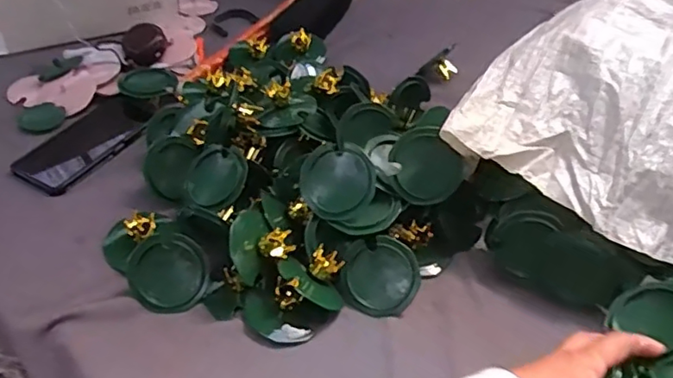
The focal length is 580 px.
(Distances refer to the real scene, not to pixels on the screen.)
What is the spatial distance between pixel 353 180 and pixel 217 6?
2.158 ft

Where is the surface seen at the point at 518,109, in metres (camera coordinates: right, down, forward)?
(0.185, -0.081, 0.590)

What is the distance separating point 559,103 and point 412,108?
207mm

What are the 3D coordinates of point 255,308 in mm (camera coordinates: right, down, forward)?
(-78, 115, 559)

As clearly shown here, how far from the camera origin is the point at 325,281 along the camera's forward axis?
557 millimetres

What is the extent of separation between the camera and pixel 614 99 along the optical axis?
56.5cm

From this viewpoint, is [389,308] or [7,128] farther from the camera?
[7,128]

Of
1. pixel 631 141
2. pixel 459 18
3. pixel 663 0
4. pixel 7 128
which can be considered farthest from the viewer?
pixel 459 18

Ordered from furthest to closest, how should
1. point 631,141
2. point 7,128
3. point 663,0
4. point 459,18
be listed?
point 459,18 → point 7,128 → point 663,0 → point 631,141

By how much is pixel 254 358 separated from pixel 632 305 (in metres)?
0.340

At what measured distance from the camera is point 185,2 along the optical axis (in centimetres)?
106.2

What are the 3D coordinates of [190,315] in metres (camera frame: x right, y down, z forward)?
(-0.140, 0.121, 0.555)

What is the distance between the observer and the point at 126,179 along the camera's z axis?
658 mm

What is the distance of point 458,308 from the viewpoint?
57.3 centimetres

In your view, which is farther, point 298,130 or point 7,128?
point 7,128

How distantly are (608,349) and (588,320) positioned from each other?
121 millimetres

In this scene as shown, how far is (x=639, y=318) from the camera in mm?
495

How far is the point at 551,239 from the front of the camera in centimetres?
58.0

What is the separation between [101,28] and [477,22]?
2.142 feet

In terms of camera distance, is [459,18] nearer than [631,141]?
No

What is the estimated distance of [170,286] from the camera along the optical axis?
0.554 metres

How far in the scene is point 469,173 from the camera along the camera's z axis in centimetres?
66.2

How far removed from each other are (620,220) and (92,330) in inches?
20.02
